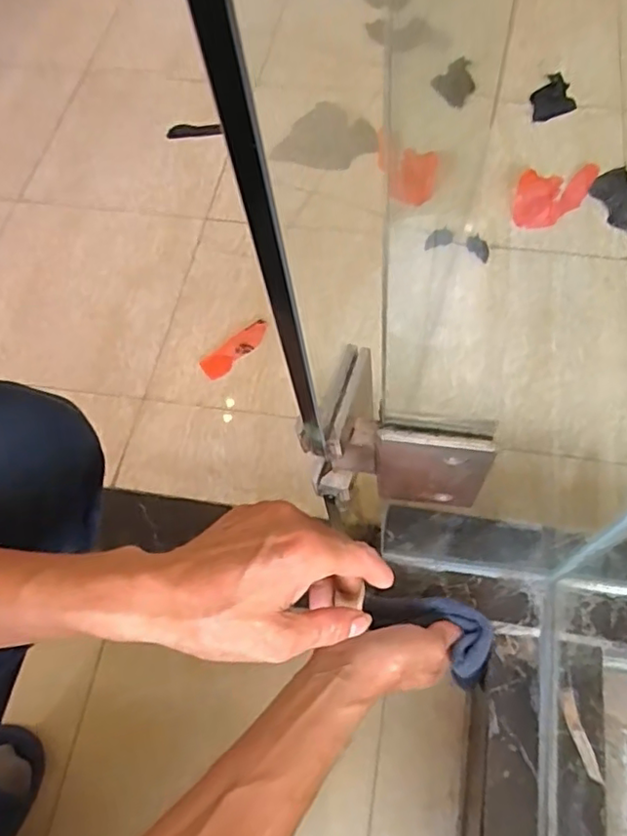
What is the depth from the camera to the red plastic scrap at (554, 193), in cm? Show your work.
Edges: (513, 192), (588, 191)
Physical size across the line of sight ≈ 10.5 cm
Size in pixels = √((588 - 513)² + (192 - 191)²) = 75 px
Focal length ≈ 600 px
Depth = focal length · physical size / size in pixels = 600 · 10.5 / 75 = 84.0 cm
